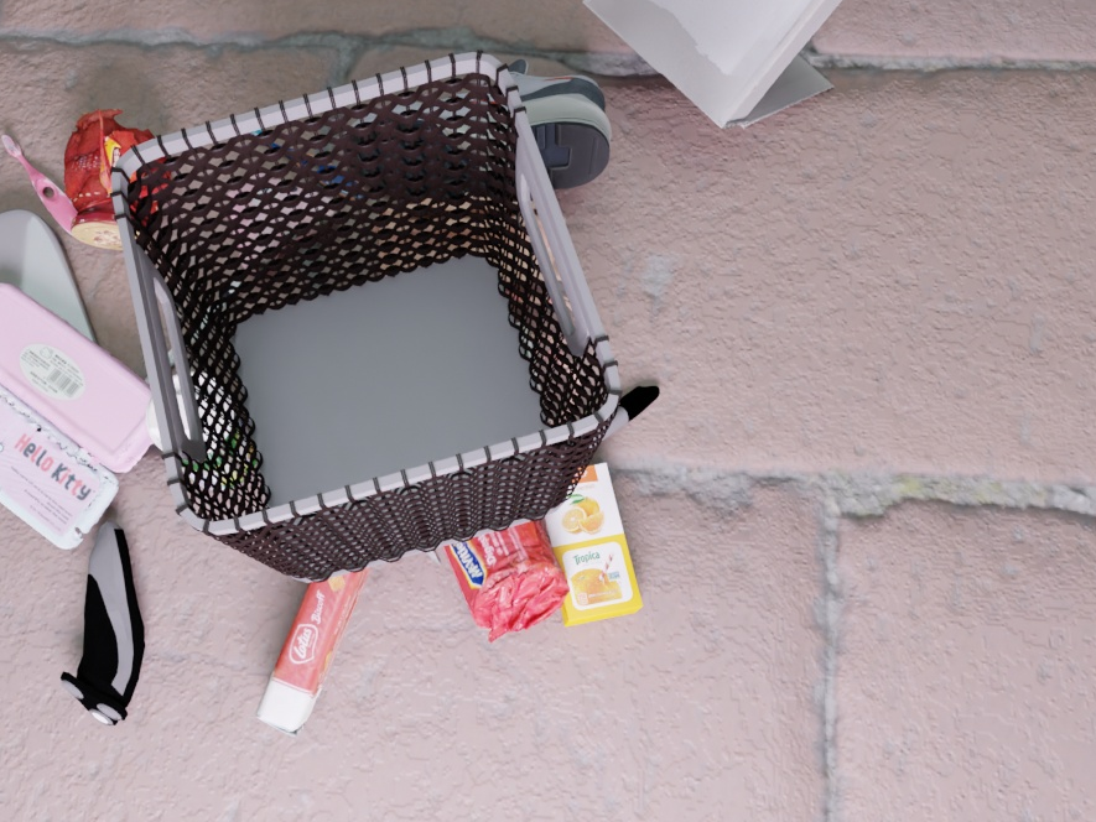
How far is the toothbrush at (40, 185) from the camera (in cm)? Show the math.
Opposite edges: (3, 134), (73, 226)
Real size across the line of sight: about 10.6 cm
Size in pixels = sqrt((73 - 3)^2 + (226 - 134)^2) = 116 px
Focal length: about 1140 px
Distance from the camera = focal length * real size / size in pixels = 1140 * 10.6 / 116 = 104.2 cm
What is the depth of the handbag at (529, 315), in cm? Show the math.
Opposite edges: (374, 203), (602, 393)
Real size across the line of sight: about 25.3 cm
Size in pixels = sqrt((602 - 374)^2 + (393 - 203)^2) = 297 px
Distance from the camera = focal length * real size / size in pixels = 1140 * 25.3 / 297 = 97.1 cm
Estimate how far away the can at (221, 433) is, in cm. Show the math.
Opposite edges: (214, 377), (214, 484)
Real size across the line of sight: about 8.5 cm
Size in pixels = 484 - 377 = 107 px
Distance from the camera = focal length * real size / size in pixels = 1140 * 8.5 / 107 = 90.6 cm
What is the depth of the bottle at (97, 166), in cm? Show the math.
Opposite edges: (117, 109), (77, 240)
Real size across the line of sight: about 12.0 cm
Size in pixels = sqrt((117 - 77)^2 + (240 - 109)^2) = 137 px
Distance from the camera = focal length * real size / size in pixels = 1140 * 12.0 / 137 = 99.9 cm
